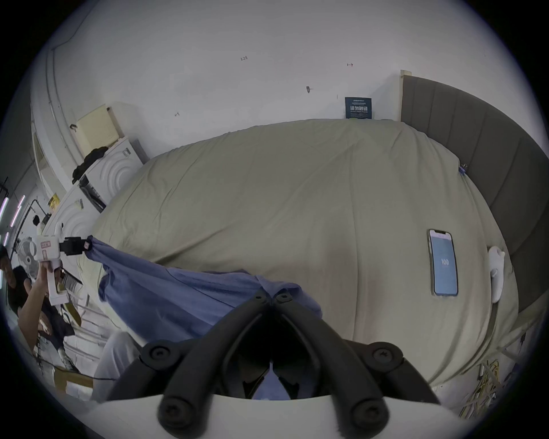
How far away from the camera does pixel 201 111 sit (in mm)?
940

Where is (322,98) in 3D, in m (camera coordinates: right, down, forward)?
(0.296, -0.755, 0.797)

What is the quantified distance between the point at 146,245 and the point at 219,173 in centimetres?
35.8

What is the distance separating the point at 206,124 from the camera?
101.8cm

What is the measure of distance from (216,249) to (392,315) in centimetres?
36.4

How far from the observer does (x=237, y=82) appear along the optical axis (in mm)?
774

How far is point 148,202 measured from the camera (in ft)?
1.87

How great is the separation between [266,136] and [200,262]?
2.171 feet

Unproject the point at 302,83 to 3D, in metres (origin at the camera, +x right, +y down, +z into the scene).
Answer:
(0.169, -0.822, 0.747)

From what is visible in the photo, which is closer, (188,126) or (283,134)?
(283,134)

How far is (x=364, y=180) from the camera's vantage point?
0.38 metres

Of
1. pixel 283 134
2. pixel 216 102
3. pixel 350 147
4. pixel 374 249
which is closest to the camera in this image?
pixel 374 249

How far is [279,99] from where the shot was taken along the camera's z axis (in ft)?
2.78

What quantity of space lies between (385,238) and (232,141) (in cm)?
82.2

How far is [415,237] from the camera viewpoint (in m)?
0.25

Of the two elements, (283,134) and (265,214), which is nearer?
(265,214)

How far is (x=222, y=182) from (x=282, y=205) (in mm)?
251

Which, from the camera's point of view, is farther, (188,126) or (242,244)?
(188,126)

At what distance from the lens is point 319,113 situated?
2.870ft

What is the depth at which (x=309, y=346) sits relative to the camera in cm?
5.3

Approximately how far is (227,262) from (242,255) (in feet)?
0.11

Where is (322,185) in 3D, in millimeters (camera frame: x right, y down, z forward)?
(123, -89, 400)

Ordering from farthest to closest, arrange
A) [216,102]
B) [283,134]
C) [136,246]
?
[216,102] → [283,134] → [136,246]
